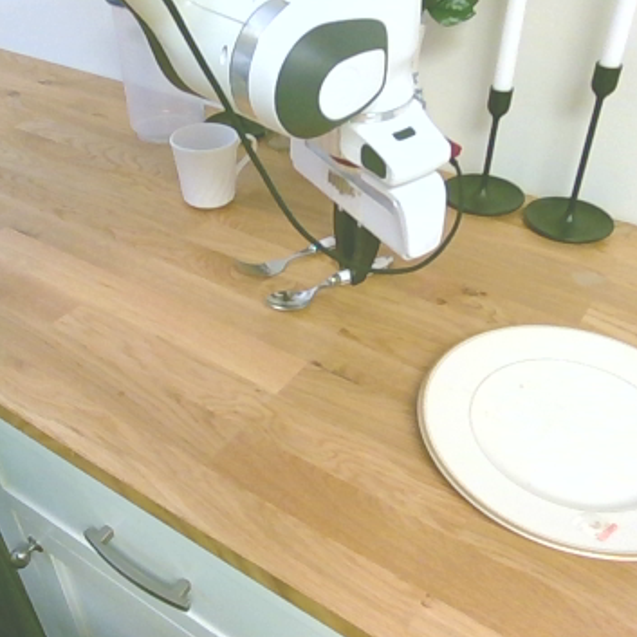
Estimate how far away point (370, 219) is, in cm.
65.6
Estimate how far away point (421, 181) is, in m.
0.60
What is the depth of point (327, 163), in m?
0.68
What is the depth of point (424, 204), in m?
0.60
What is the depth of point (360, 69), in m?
0.50
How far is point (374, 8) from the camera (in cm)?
51.1
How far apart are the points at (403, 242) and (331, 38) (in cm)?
20.1
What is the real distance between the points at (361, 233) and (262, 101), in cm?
22.3
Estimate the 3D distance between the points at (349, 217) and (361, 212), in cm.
4.5
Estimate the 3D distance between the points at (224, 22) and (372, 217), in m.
0.22
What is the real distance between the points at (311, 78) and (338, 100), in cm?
3.1
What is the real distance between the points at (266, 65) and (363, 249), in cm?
26.0
